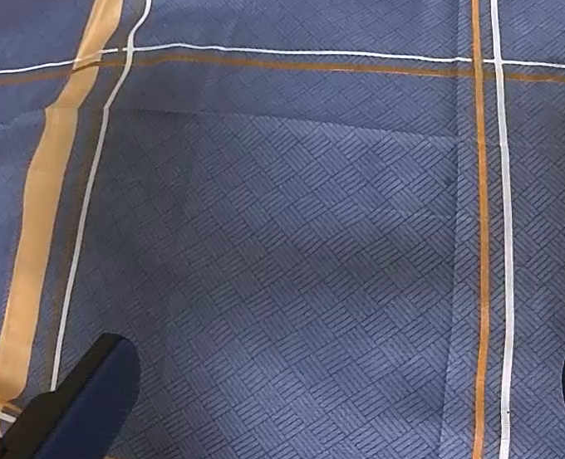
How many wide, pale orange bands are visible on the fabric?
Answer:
One band
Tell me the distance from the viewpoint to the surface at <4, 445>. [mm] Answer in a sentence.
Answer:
As far as I can tell, the surface at <4, 445> is 71 millimeters from the camera.
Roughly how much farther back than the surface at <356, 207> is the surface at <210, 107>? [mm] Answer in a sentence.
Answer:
Seen from the camera, the surface at <210, 107> lies further off than the surface at <356, 207> by about 36 millimeters.
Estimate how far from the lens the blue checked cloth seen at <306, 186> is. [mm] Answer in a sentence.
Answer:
The blue checked cloth seen at <306, 186> is at a depth of 215 millimeters.
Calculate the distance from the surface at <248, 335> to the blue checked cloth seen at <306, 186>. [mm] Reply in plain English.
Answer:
Straight-line distance, the surface at <248, 335> to the blue checked cloth seen at <306, 186>: 67 millimeters.
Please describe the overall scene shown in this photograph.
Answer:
The photograph shows a blue fabric with a woven-looking pattern of short dark lines, crossed by orange and white stripes. The cloth fills nearly the whole view and has some visible creases. A dark, finger-like part, probably belonging to the gripper, extends into the lower left corner.
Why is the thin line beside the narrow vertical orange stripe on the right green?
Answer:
The line beside that orange stripe is not green; it is white.
